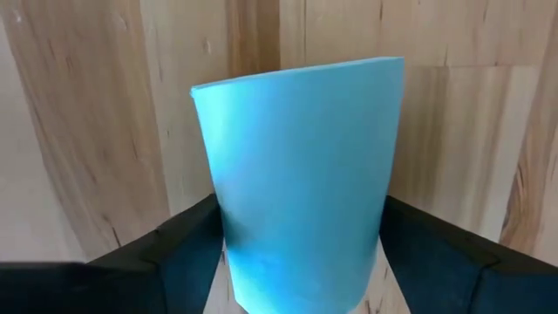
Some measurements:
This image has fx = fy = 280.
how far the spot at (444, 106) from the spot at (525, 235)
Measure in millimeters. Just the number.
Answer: 62
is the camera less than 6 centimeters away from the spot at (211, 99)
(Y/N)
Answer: N.
